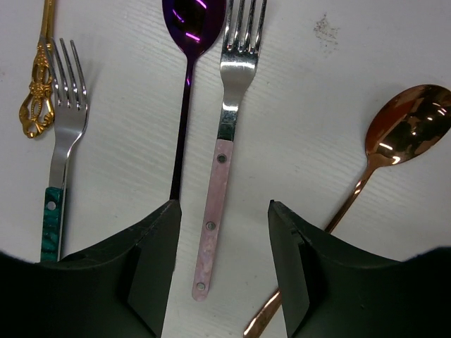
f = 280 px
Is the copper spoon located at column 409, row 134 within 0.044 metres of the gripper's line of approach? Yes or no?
no
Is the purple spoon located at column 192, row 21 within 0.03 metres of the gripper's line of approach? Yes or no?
no
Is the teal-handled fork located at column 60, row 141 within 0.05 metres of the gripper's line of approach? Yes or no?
no
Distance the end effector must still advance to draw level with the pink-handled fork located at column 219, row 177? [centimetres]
3.4
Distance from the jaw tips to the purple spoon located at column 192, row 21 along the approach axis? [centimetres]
8.9
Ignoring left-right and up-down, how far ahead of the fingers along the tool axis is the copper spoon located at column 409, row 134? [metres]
0.035
